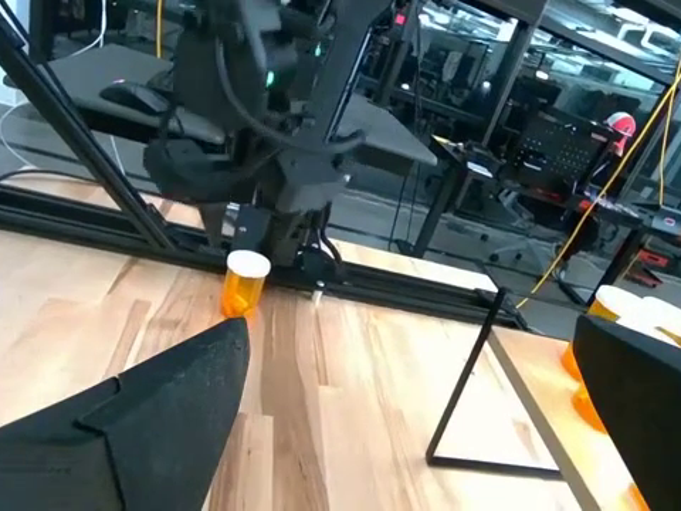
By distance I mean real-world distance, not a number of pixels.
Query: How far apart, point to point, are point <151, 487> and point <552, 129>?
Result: Roughly 91.3 in
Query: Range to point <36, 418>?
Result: Roughly 2.5 in
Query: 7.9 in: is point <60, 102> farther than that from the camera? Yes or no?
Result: Yes
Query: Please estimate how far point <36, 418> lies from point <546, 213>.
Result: Roughly 114.1 in
